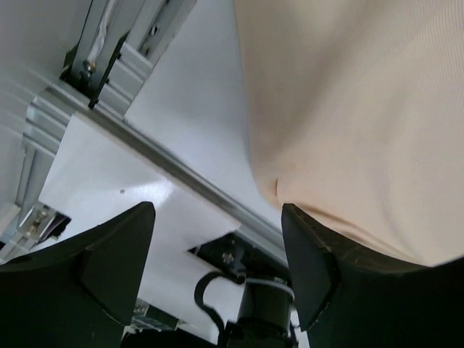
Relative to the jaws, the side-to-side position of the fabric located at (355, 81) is 7.8 centimetres to the right.
